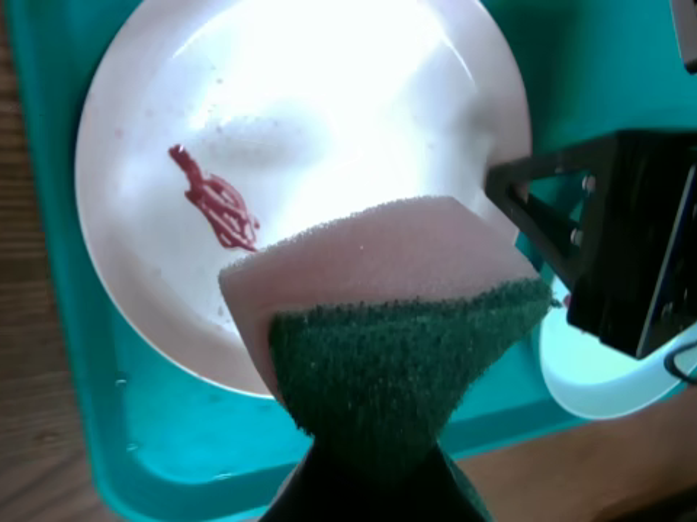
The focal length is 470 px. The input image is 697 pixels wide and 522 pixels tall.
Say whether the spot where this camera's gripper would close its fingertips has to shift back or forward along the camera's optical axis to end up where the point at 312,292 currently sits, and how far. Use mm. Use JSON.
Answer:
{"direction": "back", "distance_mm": 25}

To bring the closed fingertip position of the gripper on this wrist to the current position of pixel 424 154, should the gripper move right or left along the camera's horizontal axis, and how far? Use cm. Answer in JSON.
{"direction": "right", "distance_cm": 3.1}

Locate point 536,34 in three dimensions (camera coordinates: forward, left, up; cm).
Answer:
(21.6, -8.8, 10.7)

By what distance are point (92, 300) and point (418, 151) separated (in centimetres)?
15.1

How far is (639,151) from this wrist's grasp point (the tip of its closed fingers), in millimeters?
122

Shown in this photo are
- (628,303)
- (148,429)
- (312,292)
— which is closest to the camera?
(312,292)

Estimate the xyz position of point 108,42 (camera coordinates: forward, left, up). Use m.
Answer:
(0.163, 0.081, 0.074)

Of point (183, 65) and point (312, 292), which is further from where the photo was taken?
point (183, 65)

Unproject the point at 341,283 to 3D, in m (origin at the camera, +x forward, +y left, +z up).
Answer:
(0.070, 0.001, -0.003)

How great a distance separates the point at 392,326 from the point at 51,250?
16.5 centimetres

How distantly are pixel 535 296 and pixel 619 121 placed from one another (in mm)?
230

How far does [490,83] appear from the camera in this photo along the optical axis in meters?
0.216

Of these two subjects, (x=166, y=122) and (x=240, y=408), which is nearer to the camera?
(x=166, y=122)

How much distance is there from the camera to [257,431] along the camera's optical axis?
23.9cm

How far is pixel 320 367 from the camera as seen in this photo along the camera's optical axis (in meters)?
0.064

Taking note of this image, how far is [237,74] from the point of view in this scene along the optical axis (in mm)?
179

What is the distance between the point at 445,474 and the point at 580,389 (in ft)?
0.966

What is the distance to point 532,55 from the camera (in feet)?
0.719

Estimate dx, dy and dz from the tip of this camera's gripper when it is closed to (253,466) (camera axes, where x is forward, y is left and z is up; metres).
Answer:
(0.150, 0.053, -0.072)

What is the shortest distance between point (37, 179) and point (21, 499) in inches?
5.66

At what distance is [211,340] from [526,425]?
20.6 centimetres

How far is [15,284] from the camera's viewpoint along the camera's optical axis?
0.595ft

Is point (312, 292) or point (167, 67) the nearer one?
point (312, 292)

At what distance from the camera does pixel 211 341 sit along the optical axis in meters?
0.212

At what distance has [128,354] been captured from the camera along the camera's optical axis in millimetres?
204

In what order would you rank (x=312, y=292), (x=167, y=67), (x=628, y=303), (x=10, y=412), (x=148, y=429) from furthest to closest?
1. (x=148, y=429)
2. (x=10, y=412)
3. (x=167, y=67)
4. (x=628, y=303)
5. (x=312, y=292)

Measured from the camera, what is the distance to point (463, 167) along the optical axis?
0.740 feet
